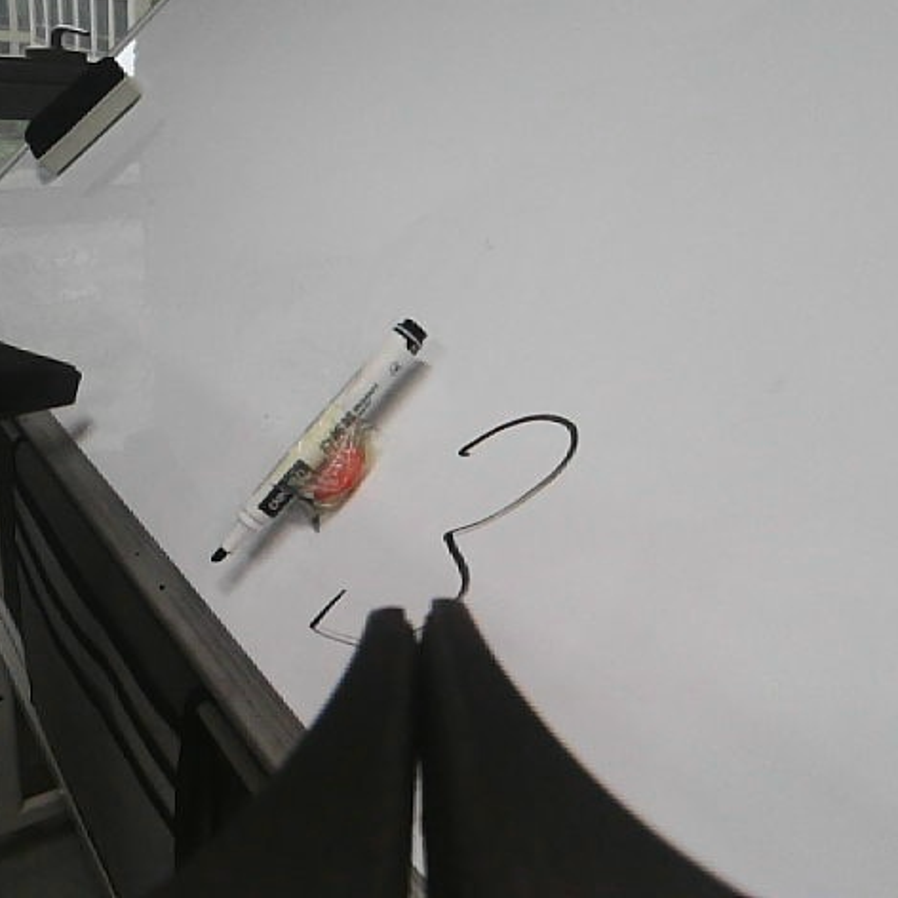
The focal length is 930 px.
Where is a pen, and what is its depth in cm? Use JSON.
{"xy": [322, 448], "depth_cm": 40.5}
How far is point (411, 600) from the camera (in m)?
0.359
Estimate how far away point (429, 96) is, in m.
0.561
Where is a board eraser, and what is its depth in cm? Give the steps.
Pixel: (82, 109)
Endpoints: (35, 158), (124, 72)
Apparent span = sqrt((124 - 35)**2 + (158 - 72)**2) = 124 px
True span ~ 10.6 cm
Depth = focal length * true span / apparent span = 930 * 10.6 / 124 = 79.5 cm
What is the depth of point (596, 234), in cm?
42.0
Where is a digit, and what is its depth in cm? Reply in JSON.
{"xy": [573, 438], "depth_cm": 36.1}
